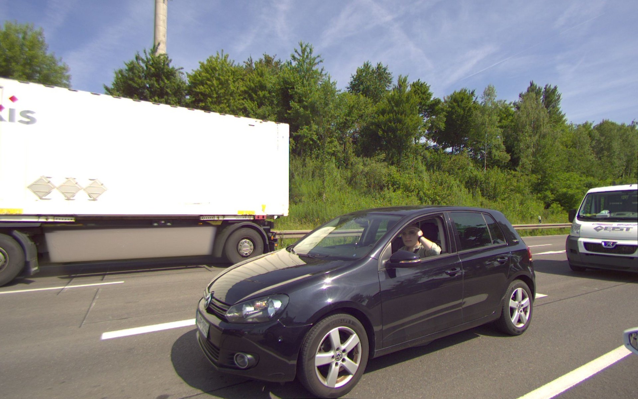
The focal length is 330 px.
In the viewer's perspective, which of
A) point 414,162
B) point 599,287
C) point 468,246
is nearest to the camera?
point 468,246

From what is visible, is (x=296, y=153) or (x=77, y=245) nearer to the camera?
(x=77, y=245)

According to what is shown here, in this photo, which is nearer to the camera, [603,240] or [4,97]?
[4,97]

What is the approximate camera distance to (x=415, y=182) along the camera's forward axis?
29355 mm

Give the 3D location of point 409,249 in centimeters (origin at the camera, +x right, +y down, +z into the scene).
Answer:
(98, 51, 363)

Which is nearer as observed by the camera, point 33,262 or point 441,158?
point 33,262

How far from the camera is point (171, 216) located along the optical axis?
29.1 ft

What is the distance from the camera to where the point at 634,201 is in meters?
8.46

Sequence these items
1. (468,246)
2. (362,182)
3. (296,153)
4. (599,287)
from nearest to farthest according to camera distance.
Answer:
(468,246), (599,287), (296,153), (362,182)

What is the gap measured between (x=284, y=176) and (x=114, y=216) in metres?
4.46

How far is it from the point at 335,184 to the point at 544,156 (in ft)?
87.7

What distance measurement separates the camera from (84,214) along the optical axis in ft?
25.8

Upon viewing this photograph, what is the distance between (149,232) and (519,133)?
138ft

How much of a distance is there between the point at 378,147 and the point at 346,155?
973 cm

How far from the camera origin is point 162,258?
403 inches

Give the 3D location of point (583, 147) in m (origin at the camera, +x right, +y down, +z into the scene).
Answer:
(39.93, -8.03, 49.87)

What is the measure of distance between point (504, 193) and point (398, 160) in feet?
40.9

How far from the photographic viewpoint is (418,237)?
341cm

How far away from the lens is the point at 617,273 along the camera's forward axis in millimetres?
7438

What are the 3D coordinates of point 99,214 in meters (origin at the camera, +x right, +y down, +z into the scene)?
(-5.42, 0.29, 8.01)

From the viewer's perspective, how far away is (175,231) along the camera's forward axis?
8.46m

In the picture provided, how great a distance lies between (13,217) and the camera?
6502 millimetres

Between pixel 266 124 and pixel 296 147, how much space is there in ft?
3.64
